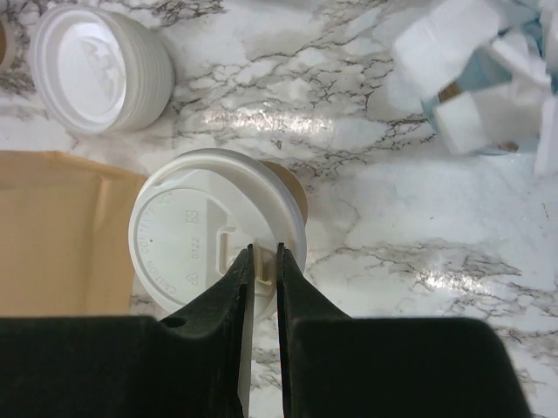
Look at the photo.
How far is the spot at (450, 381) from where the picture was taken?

2.9 centimetres

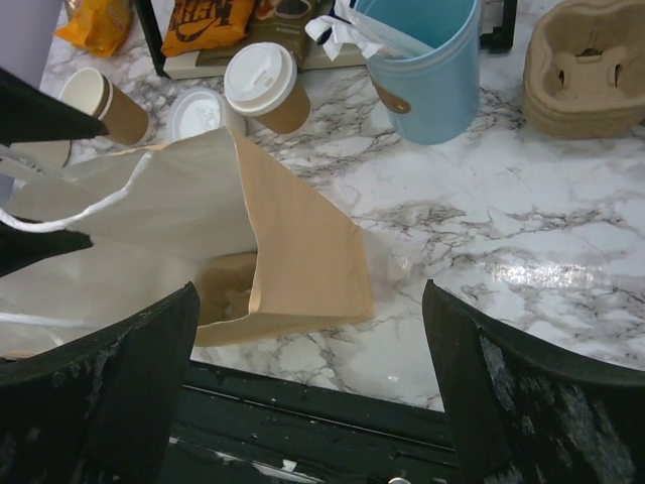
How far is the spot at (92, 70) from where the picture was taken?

54.9 centimetres

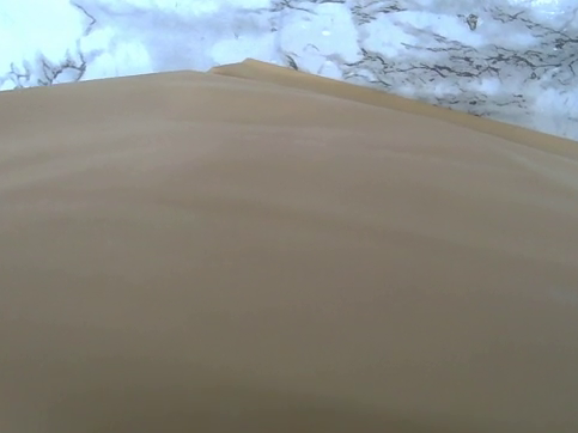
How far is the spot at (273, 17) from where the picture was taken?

24.9 centimetres

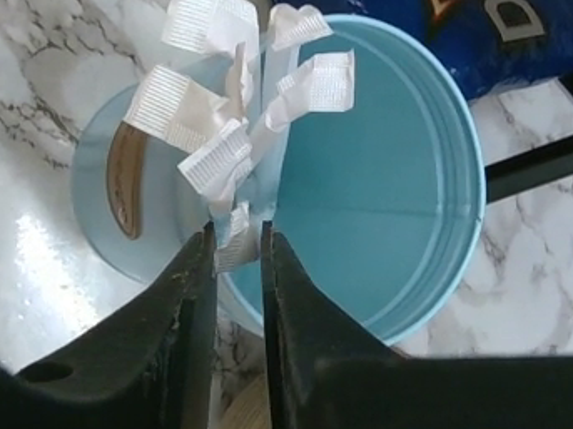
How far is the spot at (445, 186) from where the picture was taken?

24.2 centimetres

